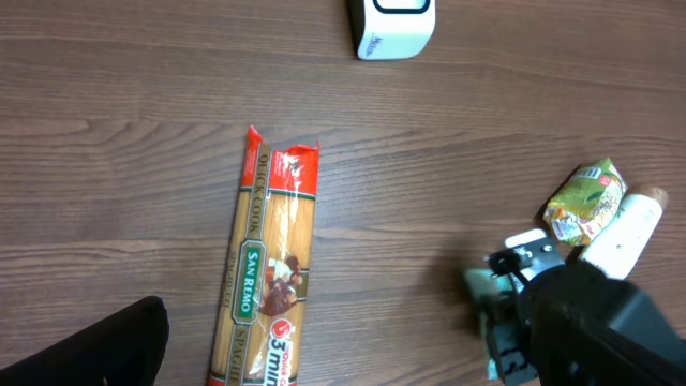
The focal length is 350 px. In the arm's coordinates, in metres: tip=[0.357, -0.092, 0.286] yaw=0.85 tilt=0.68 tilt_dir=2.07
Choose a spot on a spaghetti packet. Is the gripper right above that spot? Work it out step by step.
Spaghetti packet: at (268, 290)
Spot straight below the gripper: (271, 273)
Gap right in the image ≈ -0.002 m
Gap up in the image ≈ -0.016 m
Image right, in the arm's axes = (cos(yaw), sin(yaw)) = (cos(0.85), sin(0.85)) = (0.660, 0.751)
Image up, in the arm's axes = (-sin(yaw), cos(yaw)) = (-0.751, 0.660)
Move = gap right × image right + gap up × image up = -0.002 × (0.660, 0.751) + (-0.016) × (-0.751, 0.660) = (0.011, -0.012) m
New position = tip + move = (0.357, -0.092) + (0.011, -0.012) = (0.368, -0.104) m
Length of the move = √(0.011² + (-0.012)²) = 0.016 m
Lined up (within 0.02 m)? 0.016 < 0.02, so yes
